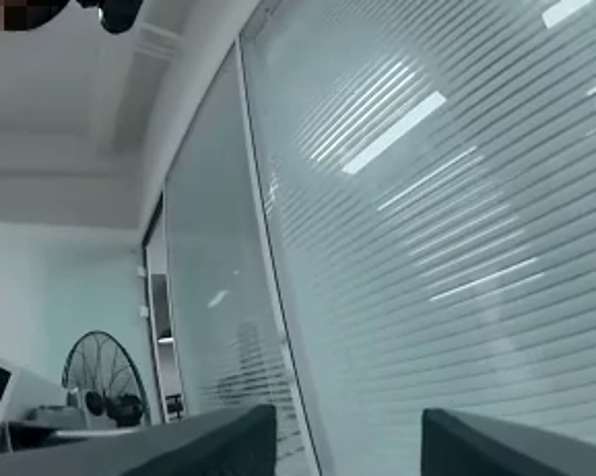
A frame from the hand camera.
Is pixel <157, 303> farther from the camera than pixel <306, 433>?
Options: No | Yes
Yes
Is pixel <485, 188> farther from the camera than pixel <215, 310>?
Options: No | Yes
No
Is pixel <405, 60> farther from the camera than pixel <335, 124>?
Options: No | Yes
No
